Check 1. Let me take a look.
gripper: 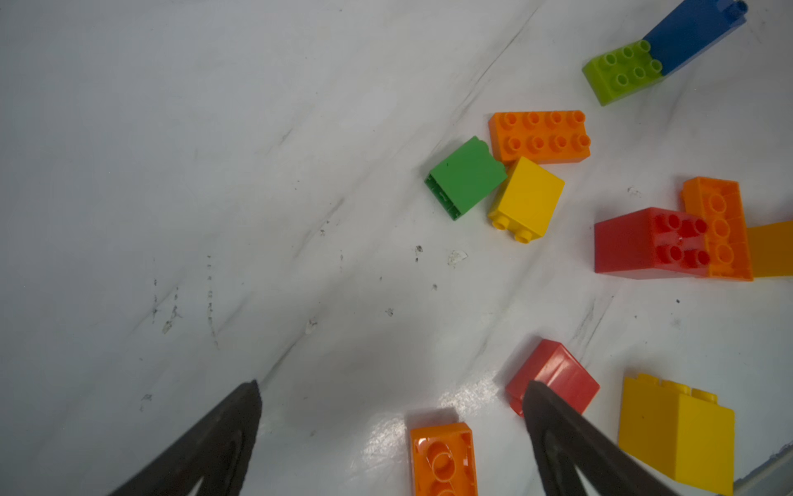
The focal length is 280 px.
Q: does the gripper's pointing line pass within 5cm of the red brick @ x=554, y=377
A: No
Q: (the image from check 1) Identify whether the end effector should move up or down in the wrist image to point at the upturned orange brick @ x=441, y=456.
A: down
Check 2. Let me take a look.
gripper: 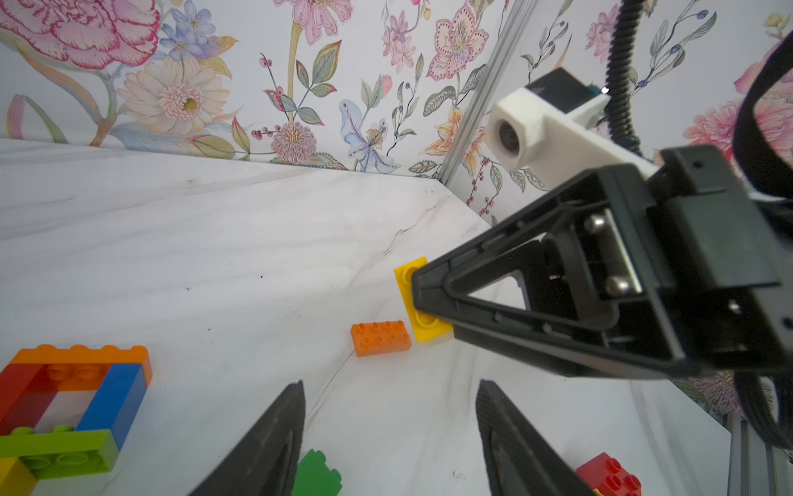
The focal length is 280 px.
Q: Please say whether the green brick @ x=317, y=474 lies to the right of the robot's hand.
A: No
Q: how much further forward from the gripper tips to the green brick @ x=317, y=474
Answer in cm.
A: 3.9
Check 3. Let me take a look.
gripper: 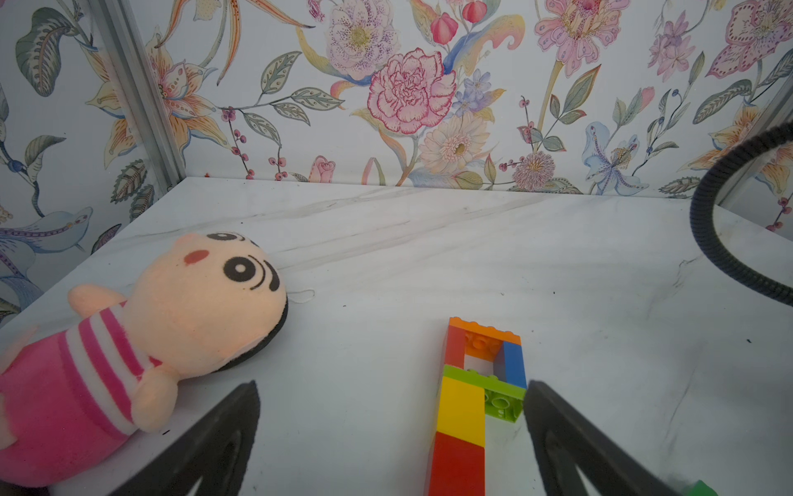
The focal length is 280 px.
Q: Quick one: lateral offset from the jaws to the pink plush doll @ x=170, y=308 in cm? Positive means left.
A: 14.4
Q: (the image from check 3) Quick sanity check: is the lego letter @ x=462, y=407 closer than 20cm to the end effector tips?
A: Yes
